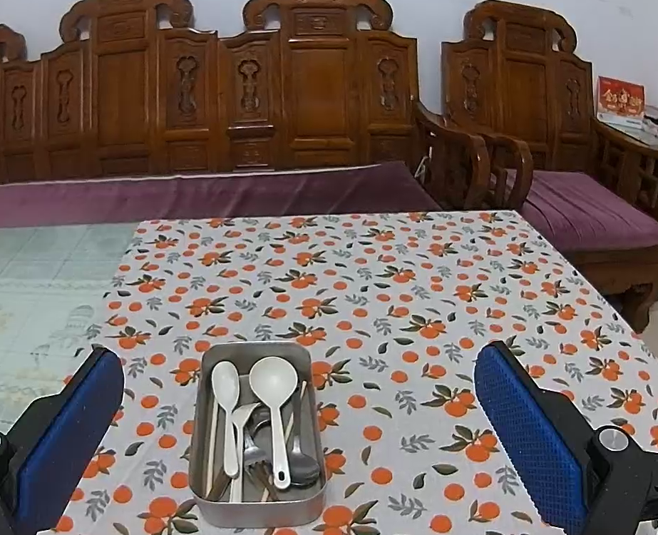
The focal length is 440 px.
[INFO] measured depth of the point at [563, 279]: 0.72 m
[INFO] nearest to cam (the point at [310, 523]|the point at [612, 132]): The point at [310, 523]
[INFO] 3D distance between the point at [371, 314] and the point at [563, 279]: 0.38 m
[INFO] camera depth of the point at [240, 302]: 0.66 m
